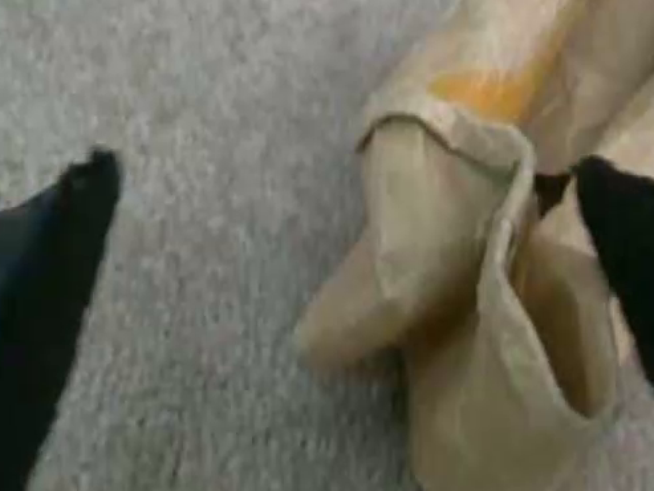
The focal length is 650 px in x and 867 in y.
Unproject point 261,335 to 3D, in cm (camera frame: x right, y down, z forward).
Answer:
(-1.8, 1.8, 17.8)

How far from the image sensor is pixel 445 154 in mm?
148

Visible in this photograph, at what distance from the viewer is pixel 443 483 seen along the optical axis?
16.0 centimetres

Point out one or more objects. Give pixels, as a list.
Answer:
- crumpled paper bag (540, 199)

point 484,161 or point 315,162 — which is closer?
point 484,161

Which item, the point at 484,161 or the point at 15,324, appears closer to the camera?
the point at 15,324

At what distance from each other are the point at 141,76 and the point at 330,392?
94 mm

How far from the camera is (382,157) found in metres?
0.150

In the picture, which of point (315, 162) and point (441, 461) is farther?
point (315, 162)

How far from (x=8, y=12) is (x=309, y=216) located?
107 mm

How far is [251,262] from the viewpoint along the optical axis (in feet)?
0.607

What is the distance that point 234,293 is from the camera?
0.180 meters

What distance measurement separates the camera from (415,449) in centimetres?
16.4

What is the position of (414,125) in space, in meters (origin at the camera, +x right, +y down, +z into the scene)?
(0.020, -0.021, 0.150)

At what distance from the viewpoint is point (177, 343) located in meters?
0.172

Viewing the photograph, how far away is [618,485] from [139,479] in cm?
13.0

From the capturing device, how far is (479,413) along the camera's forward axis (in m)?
0.145

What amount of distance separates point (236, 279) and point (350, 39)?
8.1 cm
